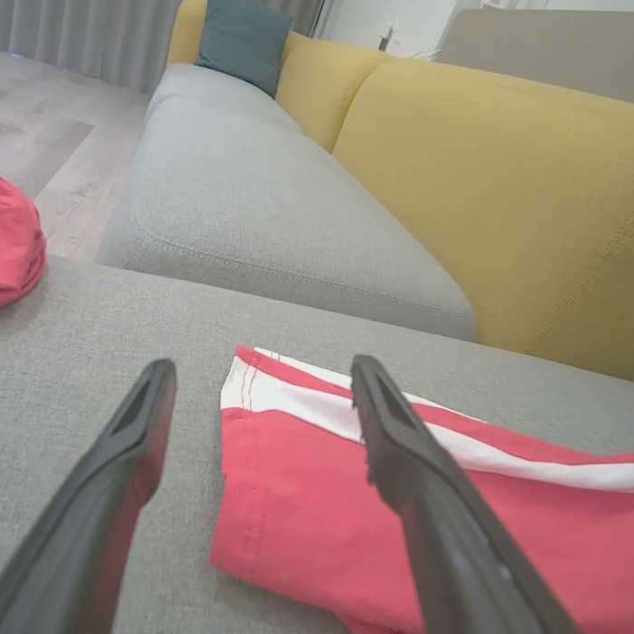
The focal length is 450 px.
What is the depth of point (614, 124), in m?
0.60
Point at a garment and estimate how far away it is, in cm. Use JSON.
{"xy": [614, 519], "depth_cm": 23.1}
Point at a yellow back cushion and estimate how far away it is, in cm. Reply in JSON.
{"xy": [590, 207], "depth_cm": 59.1}
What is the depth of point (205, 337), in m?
0.32
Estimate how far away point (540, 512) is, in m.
0.23
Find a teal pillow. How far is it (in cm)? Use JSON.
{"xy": [246, 27], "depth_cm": 231.9}
